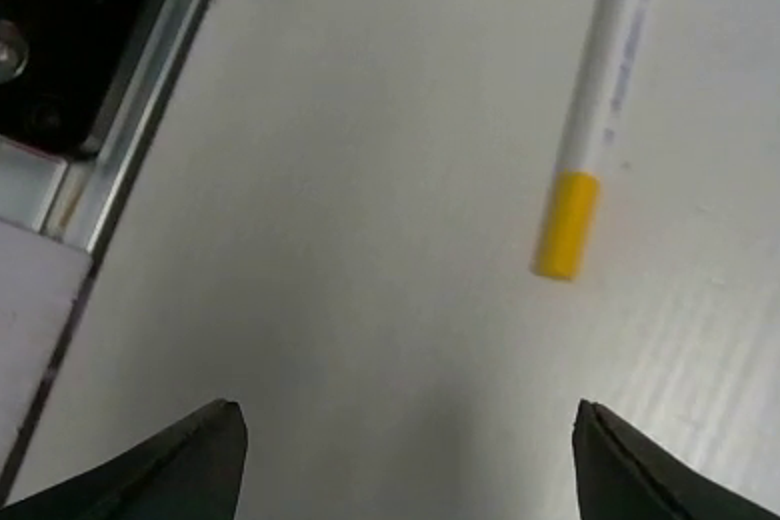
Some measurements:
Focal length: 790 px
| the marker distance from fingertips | 6.1 in |
